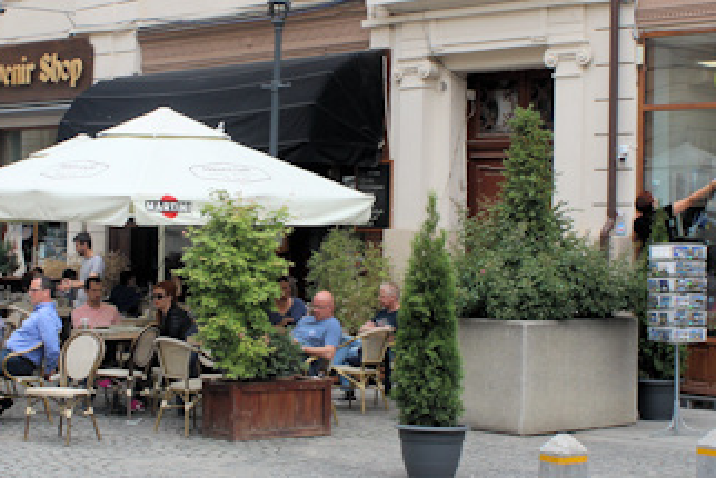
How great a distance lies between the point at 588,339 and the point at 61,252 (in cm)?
1227

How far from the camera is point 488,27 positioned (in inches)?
701

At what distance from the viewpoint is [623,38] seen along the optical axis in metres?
16.5

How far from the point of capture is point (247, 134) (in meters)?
19.4

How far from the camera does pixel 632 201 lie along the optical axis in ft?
54.0

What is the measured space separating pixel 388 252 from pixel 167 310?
4294 millimetres

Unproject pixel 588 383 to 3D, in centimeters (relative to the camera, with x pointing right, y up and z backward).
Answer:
(201, -126, -1417)

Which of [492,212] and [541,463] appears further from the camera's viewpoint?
[492,212]

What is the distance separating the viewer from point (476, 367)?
45.9 feet

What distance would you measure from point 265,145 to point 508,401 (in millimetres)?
6519

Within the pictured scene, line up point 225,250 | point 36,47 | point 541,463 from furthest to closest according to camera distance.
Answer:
1. point 36,47
2. point 225,250
3. point 541,463

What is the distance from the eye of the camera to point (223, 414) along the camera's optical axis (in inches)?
529

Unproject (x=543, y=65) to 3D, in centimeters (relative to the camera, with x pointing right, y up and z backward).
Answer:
(202, 189, -1749)

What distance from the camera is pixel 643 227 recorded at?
1565cm

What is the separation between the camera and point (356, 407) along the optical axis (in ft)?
53.4

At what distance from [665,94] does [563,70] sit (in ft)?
3.95

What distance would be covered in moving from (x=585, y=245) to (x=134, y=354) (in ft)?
14.2

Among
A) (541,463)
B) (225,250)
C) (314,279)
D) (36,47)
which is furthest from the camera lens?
(36,47)

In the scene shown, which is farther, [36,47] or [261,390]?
[36,47]

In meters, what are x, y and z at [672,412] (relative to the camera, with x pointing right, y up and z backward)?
(2.86, -1.58, -14.77)

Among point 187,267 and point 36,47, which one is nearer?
point 187,267

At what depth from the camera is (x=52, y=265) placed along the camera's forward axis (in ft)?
73.2

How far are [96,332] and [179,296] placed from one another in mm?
1937
